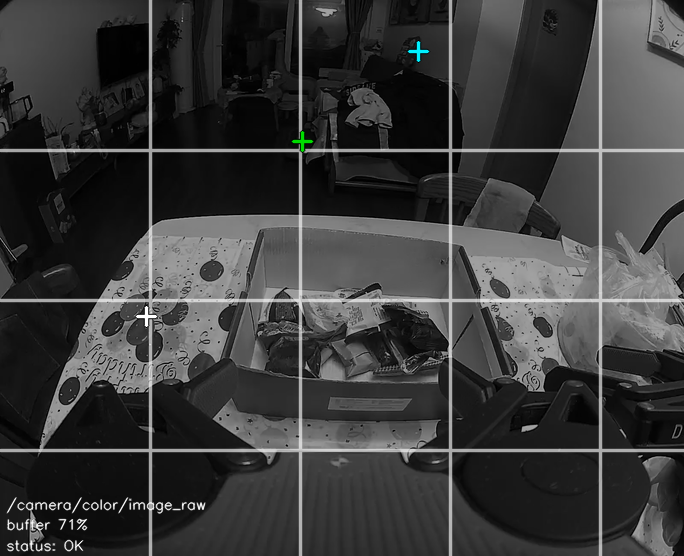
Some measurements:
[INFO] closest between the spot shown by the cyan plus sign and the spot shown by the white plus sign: The spot shown by the white plus sign
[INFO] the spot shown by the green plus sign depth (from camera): 2.61 m
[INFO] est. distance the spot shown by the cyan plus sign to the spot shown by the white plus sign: 3.13 m
